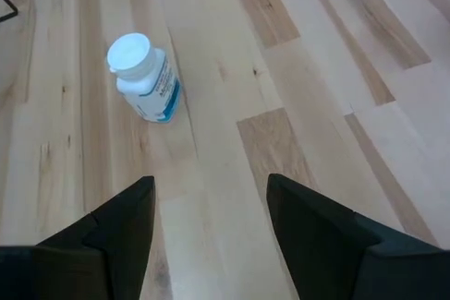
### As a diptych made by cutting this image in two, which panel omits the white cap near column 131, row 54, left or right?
right

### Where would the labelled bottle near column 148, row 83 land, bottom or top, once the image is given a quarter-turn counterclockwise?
bottom

